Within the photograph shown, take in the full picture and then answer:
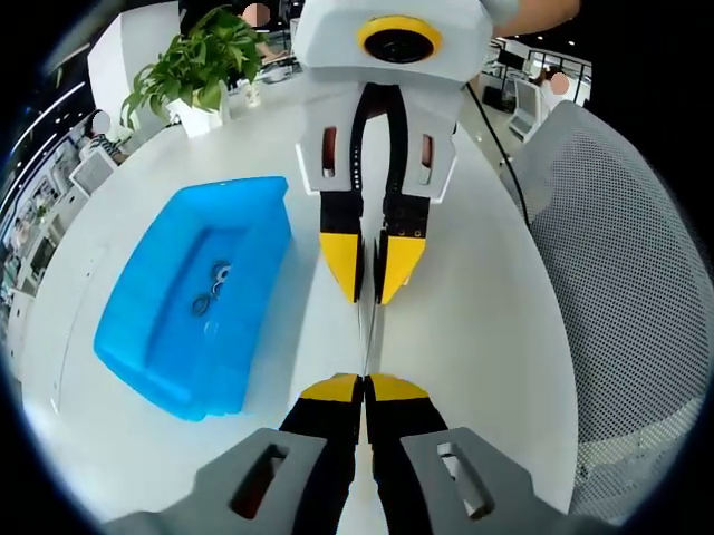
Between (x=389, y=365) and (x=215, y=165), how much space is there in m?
0.372

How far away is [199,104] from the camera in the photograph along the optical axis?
0.323 m

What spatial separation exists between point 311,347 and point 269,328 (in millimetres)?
32

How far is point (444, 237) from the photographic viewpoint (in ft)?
0.624

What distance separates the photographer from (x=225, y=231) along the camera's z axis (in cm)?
19.7

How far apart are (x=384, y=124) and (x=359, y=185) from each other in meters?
0.329

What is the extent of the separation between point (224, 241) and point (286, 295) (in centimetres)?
9.1

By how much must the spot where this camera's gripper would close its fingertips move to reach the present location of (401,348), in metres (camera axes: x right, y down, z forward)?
(0.021, -0.010, 0.020)

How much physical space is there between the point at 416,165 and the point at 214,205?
17.4 centimetres

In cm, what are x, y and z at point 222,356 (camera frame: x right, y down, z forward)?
(-6.6, 4.2, 9.4)

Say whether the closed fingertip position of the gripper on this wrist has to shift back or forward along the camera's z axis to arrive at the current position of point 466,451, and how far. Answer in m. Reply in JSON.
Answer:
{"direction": "back", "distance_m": 0.072}

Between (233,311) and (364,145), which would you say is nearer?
(233,311)

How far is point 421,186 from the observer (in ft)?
0.366

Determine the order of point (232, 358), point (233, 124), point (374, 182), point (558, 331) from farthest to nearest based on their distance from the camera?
point (233, 124), point (374, 182), point (558, 331), point (232, 358)

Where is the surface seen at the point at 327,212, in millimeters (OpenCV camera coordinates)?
(-17, -29, 117)

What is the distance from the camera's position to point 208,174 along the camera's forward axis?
281 mm

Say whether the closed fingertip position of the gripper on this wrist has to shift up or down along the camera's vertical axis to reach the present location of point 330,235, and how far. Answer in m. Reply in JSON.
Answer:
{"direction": "up", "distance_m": 0.076}

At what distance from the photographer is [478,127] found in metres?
2.393

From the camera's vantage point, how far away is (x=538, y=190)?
21.8cm

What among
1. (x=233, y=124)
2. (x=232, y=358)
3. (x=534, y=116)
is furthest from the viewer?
(x=534, y=116)

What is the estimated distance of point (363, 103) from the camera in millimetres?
96

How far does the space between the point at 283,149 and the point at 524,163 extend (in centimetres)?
34.0

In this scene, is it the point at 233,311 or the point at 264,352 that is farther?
the point at 264,352

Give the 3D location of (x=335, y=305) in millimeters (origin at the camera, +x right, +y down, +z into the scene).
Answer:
(-17, 25, 154)

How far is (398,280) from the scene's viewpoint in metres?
0.132

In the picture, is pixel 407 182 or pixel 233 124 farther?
pixel 233 124

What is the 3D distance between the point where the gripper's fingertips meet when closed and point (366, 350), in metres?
0.022
